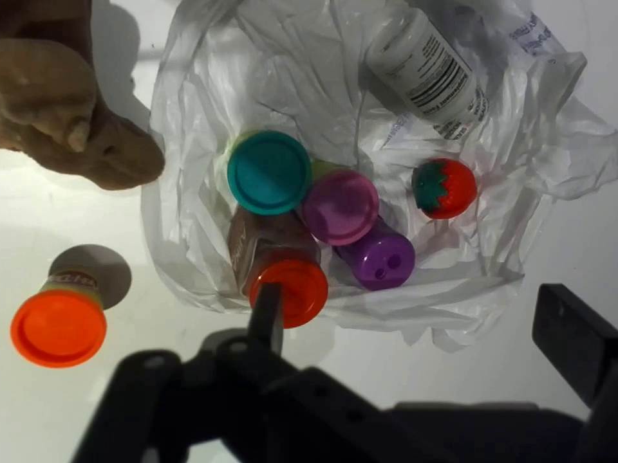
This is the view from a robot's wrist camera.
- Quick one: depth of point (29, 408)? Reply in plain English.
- Seen from the camera, point (29, 408) lies at a depth of 14.2 inches.
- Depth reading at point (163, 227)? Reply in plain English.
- Point (163, 227) lies at roughly 11.9 inches from the camera.
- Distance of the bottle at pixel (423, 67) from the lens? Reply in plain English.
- The depth at the bottle at pixel (423, 67) is 11.4 inches.
